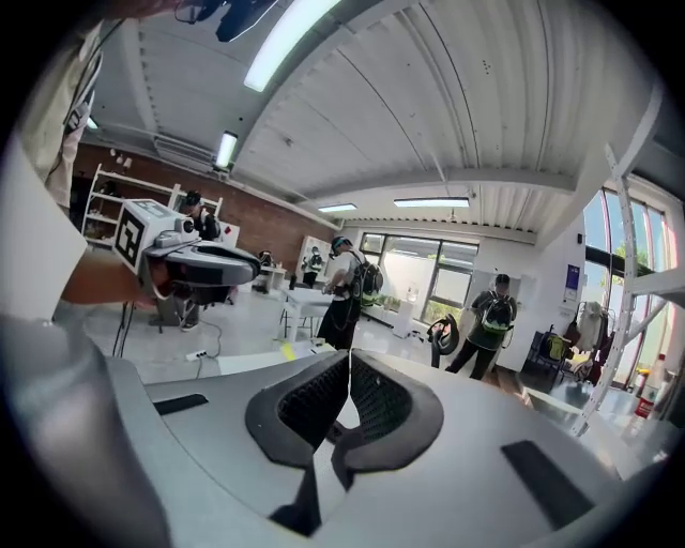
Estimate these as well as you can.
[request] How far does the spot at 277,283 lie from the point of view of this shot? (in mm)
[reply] I'd estimate 4499 millimeters.
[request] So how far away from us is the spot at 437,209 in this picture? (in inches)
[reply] I'd estimate 118.8 inches.
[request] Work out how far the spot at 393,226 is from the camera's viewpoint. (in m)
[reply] It's roughly 4.386 meters from the lens.
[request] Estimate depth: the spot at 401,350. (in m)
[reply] It's 2.812 meters away.
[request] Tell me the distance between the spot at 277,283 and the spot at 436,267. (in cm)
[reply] Somewhere around 437.4 centimeters.
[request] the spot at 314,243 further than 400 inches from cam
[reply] No
